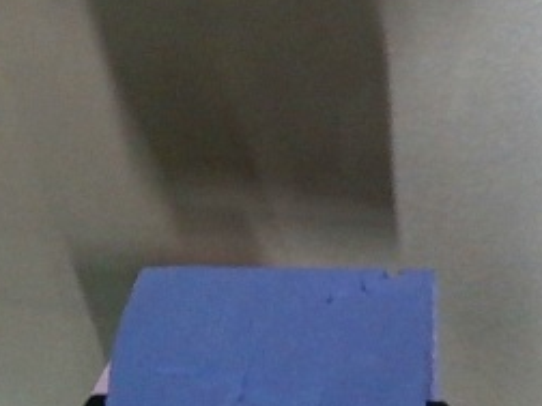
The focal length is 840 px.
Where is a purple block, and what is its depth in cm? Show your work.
Position in the image: (267, 385)
Endpoints: (111, 381), (429, 391)
Size in the image = sqrt((429 - 111)^2 + (391 - 381)^2) = 318 px
Actual size: about 5.4 cm
Distance = focal length * actual size / size in the image = 840 * 5.4 / 318 = 14.3 cm
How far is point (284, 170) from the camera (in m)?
0.23
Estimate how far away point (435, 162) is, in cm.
22.1
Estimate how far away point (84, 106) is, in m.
0.23
